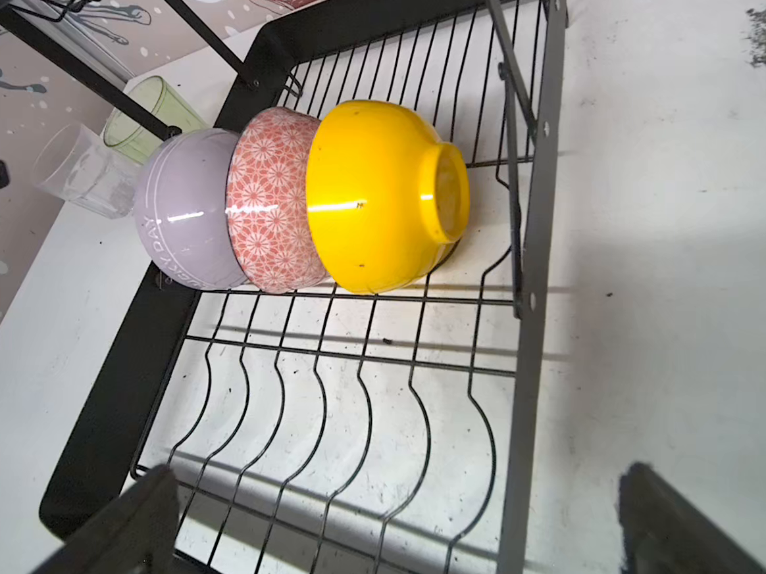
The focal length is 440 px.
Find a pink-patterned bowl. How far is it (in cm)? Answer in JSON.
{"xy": [272, 200], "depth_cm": 24.7}
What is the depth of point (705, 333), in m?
0.213
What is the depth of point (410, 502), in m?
0.235
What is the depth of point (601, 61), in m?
0.315
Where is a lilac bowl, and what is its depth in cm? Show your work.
Position in the image: (179, 207)
Edges: (184, 134), (192, 288)
Span in the image = √((192 - 184)² + (288 - 134)²) = 154 px
Actual span ≈ 9.9 cm
Depth = focal length · actual span / span in the image = 440 · 9.9 / 154 = 28.3 cm
